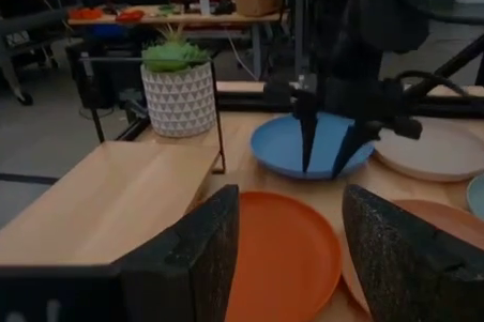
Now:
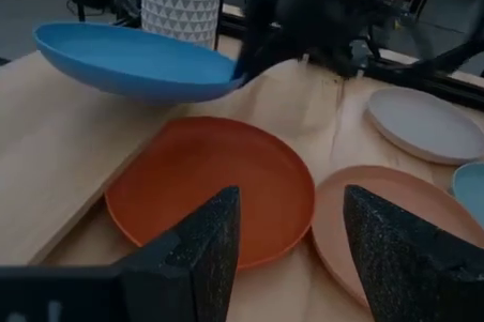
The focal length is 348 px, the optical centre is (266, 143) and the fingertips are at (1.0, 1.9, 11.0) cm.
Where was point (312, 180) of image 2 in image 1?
[332, 229]
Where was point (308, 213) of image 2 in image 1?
[336, 262]
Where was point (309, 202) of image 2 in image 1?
[335, 251]
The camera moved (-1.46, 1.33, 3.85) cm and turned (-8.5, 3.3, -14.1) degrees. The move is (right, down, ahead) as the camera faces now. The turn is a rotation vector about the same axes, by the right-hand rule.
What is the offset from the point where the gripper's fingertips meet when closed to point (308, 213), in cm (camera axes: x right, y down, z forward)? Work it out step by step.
In image 1: (336, 262)
Lens distortion: small
With the camera's turn undone = (336, 262) rotated by (8.5, -3.3, 14.1) degrees = (290, 217)
Shift in x = 290 - 308 = -18 px
Pixels from centre = 290 - 266 = 24 px
Depth = (focal length × move right - pixels from centre × move ahead) / shift = (348 × (-1.46) - 24 × 3.85) / (-18) = (-508.08 - 92.4) / (-18) = -600.48 / (-18) = 33.4 cm
Right of the camera = (x - centre x) × depth / focal length = (308 - 266) × 33.4 / 348 = 4.0 cm
Down from the camera = (y - centre y) × depth / focal length = (213 - 143) × 33.4 / 348 = 6.7 cm
Offset = (right, down, depth) - fingertips = (4.0, 6.7, 33.4) - (1.0, 1.9, 11.0) = (3.0, 4.8, 22.4) cm
Between the fingers? no
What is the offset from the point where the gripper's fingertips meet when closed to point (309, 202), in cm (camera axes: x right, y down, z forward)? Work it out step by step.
In image 1: (335, 251)
Lens distortion: small
With the camera's turn undone = (335, 251) rotated by (8.5, -3.3, 14.1) degrees = (292, 207)
Shift in x = 292 - 309 = -17 px
Pixels from centre = 292 - 266 = 26 px
Depth = (focal length × move right - pixels from centre × move ahead) / shift = (348 × (-1.46) - 26 × 3.85) / (-17) = (-508.08 - 100.1) / (-17) = -608.18 / (-17) = 35.8 cm
Right of the camera = (x - centre x) × depth / focal length = (309 - 266) × 35.8 / 348 = 4.4 cm
Down from the camera = (y - centre y) × depth / focal length = (202 - 143) × 35.8 / 348 = 6.1 cm
Offset = (right, down, depth) - fingertips = (4.4, 6.1, 35.8) - (1.0, 1.9, 11.0) = (3.4, 4.2, 24.8) cm
Between the fingers? no
